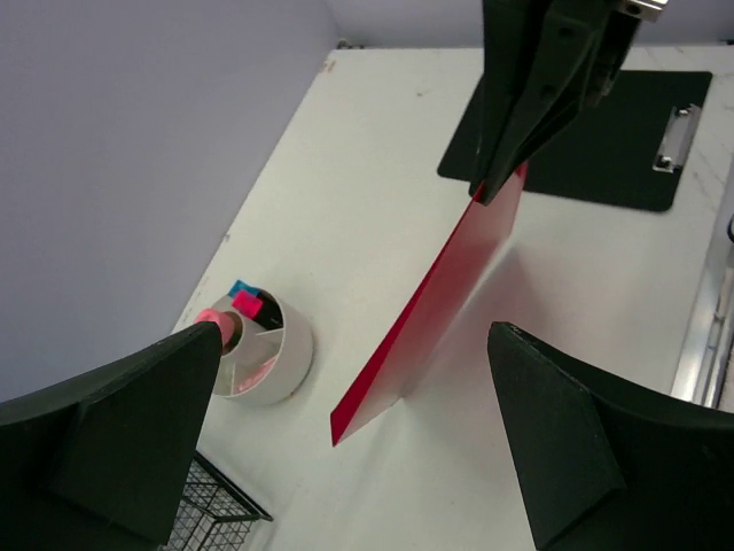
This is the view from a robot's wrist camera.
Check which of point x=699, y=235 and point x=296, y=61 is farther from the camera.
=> Point x=296, y=61
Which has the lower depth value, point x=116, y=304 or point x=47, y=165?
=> Point x=47, y=165
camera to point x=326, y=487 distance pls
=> 544 millimetres
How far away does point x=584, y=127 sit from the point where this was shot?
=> 603 millimetres
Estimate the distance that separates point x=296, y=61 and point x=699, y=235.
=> 713 millimetres
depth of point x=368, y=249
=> 663 millimetres
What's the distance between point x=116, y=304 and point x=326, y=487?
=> 412 millimetres
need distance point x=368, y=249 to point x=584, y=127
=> 340 millimetres
